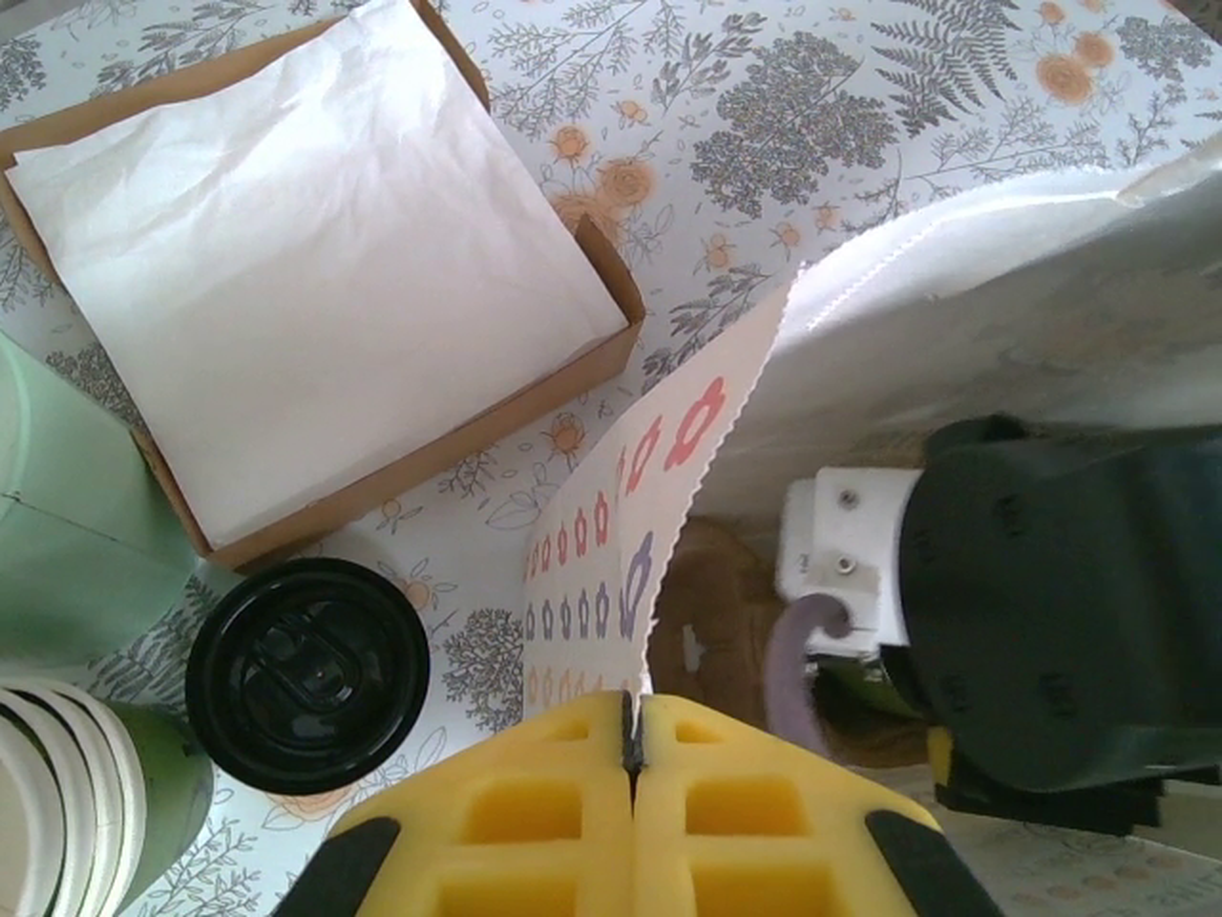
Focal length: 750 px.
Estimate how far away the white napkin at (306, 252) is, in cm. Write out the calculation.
Actual size ≈ 19.4 cm
Edge pixels: (114, 360), (504, 142)
Apparent size = √((504 - 114)² + (360 - 142)²) = 447 px
Depth = focal length · actual size / apparent size = 750 · 19.4 / 447 = 32.6 cm
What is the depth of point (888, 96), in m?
0.474
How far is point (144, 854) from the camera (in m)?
0.213
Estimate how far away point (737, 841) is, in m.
0.060
